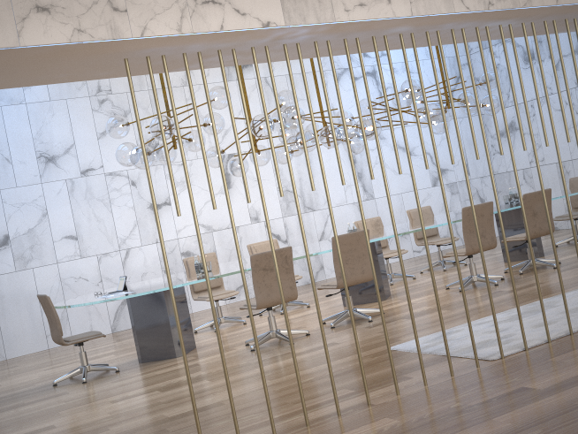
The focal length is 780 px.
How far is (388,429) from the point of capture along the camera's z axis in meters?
4.64

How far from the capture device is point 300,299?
11.9 m

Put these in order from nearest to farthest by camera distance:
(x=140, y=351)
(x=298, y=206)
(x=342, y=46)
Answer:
(x=298, y=206)
(x=342, y=46)
(x=140, y=351)

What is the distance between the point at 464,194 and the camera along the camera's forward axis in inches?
622

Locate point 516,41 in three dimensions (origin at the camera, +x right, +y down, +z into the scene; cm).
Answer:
(432, -333, 1507)

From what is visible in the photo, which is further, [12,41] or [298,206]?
[298,206]

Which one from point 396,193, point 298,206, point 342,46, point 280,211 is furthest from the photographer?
point 396,193

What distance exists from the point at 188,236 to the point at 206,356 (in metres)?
4.79

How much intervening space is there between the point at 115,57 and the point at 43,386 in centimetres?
489

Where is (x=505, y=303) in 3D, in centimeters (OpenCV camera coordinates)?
(221, 88, 811)

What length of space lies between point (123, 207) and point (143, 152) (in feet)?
26.3

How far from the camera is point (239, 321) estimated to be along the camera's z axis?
10.3 metres

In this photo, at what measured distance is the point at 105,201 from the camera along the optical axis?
12330 mm

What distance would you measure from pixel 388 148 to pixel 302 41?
31.9 ft

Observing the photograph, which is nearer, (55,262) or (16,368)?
(16,368)

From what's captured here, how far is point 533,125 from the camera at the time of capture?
49.5 feet

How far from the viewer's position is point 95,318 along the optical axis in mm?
12099

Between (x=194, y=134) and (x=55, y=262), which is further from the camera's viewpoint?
(x=55, y=262)

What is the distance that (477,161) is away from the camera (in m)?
16.0

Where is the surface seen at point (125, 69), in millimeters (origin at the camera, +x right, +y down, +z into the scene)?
(-1087, -979, 5151)

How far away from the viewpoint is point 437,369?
19.2ft

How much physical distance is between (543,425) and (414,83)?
648 cm

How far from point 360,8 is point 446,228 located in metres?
10.8
